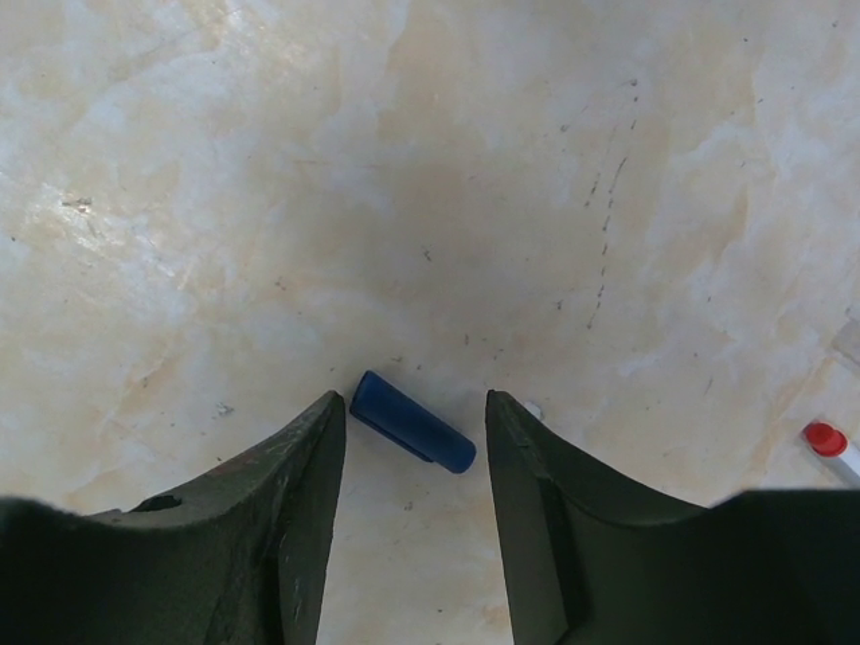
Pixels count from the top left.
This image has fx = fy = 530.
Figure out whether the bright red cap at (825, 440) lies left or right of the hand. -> Right
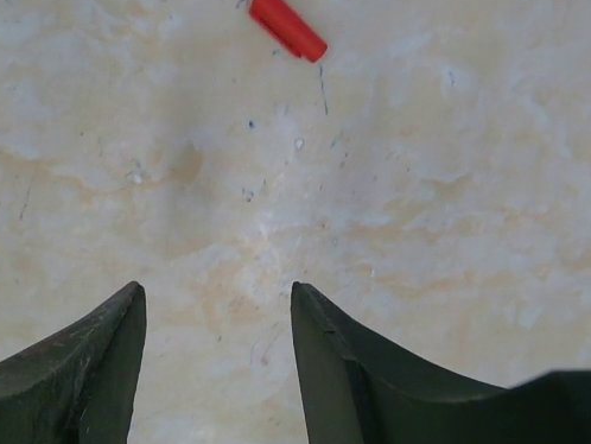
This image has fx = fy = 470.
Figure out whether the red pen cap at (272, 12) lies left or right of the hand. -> Right
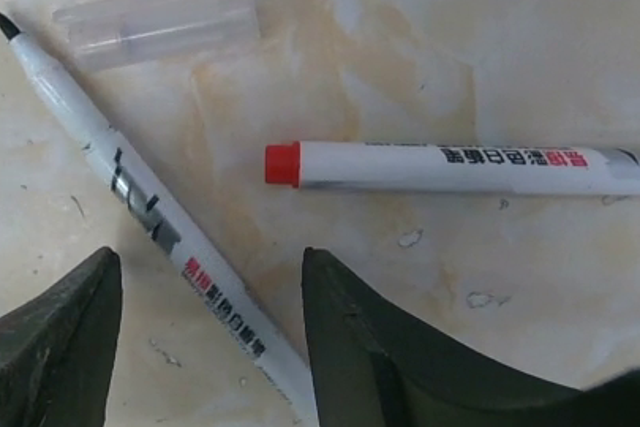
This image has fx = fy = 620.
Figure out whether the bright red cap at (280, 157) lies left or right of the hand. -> Right
